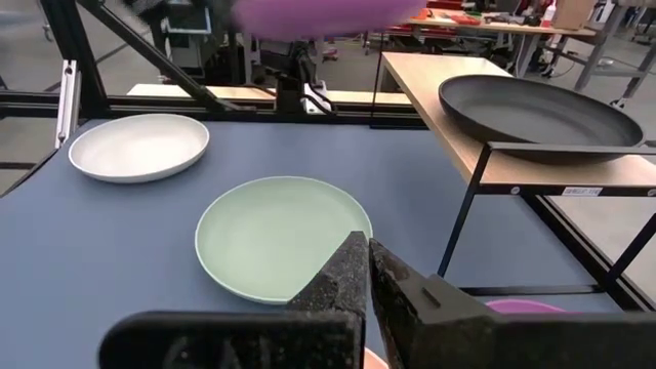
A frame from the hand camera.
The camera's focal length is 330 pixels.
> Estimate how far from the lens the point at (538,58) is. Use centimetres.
The depth is 354.0 centimetres.
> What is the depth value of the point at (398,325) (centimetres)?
It's about 7.2 centimetres away.
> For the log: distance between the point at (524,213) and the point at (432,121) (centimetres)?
About 23.3 centimetres, straight-line.
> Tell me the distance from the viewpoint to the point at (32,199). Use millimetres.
417 millimetres or so.
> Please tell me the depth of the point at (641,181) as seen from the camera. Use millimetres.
It's about 286 millimetres away.
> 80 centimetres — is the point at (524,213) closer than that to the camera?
Yes
